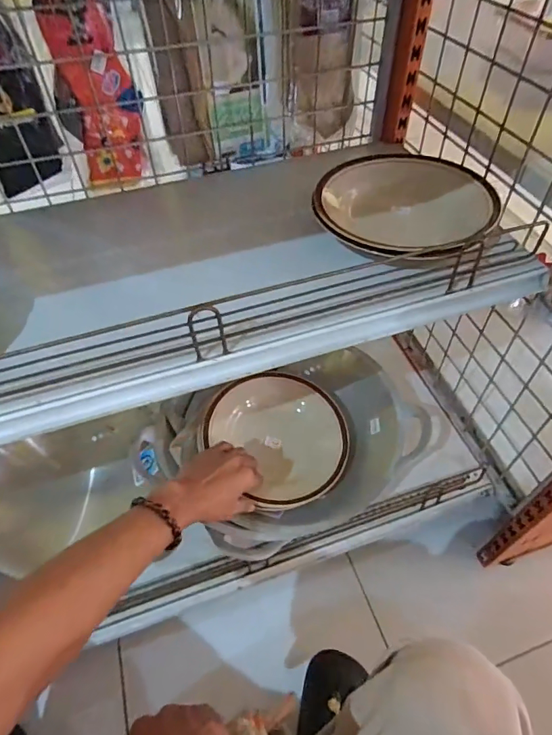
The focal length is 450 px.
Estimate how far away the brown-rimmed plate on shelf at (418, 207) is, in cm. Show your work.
Opposite edges: (313, 193), (498, 220)
Real span: about 21.5 cm
Apparent span = sqrt((498 - 313)^2 + (220 - 193)^2) = 187 px
Distance from the camera = focal length * real span / apparent span = 450 * 21.5 / 187 = 51.7 cm
